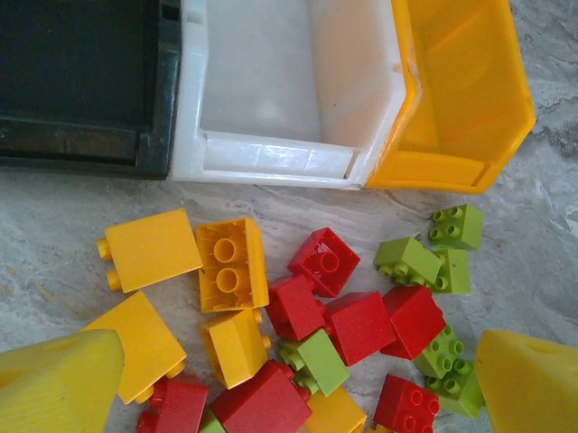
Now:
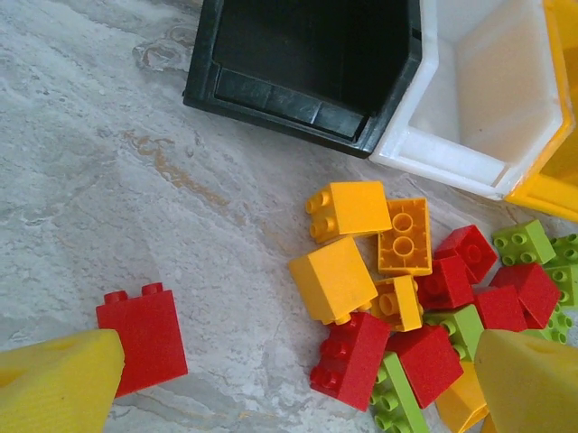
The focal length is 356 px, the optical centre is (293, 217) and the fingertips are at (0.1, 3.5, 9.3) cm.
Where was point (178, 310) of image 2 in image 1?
out of view
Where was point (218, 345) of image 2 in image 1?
out of view
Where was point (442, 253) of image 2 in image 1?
[292, 268]
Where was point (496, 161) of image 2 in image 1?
[342, 149]
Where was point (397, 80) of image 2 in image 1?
[157, 84]
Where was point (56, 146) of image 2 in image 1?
out of view
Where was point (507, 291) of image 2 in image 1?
[368, 301]
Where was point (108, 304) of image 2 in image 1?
out of view
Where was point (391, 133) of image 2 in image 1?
[180, 146]
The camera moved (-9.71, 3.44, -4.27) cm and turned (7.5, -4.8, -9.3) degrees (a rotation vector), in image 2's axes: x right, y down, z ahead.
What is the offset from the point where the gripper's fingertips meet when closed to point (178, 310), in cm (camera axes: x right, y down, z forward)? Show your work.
Match in image 1: out of view, so can't triangulate
Estimated depth ~ 19.0 cm
Right of the camera = (x - centre x) * depth / focal length = (178 - 293) * 19.0 / 356 = -6.1 cm
Down from the camera = (y - centre y) * depth / focal length = (310 - 217) * 19.0 / 356 = 5.0 cm
Offset = (right, down, depth) - fingertips = (-6.1, 5.0, 19.0) - (0.1, 3.5, 9.3) = (-6.2, 1.5, 9.7) cm
Between the fingers? no
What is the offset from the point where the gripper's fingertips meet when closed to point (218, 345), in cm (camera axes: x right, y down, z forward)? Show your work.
Match in image 1: out of view, so can't triangulate
Estimated depth ~ 19.3 cm
Right of the camera = (x - centre x) * depth / focal length = (218 - 293) * 19.3 / 356 = -4.1 cm
Down from the camera = (y - centre y) * depth / focal length = (345 - 217) * 19.3 / 356 = 6.9 cm
Offset = (right, down, depth) - fingertips = (-4.1, 6.9, 19.3) - (0.1, 3.5, 9.3) = (-4.2, 3.4, 10.0) cm
Between the fingers? no
